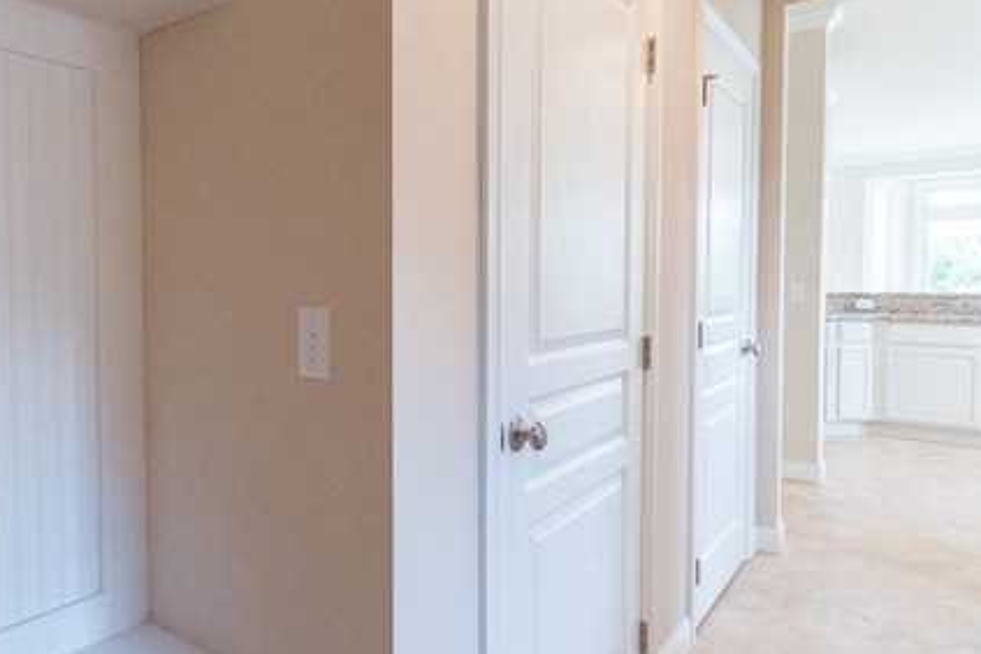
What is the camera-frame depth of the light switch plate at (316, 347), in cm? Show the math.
Opposite edges: (314, 306), (314, 379)
Real span across the line of sight: about 11.9 cm
Span in pixels = 379 - 306 = 73 px
Focal length: about 690 px
Depth = focal length * real span / span in pixels = 690 * 11.9 / 73 = 112.5 cm
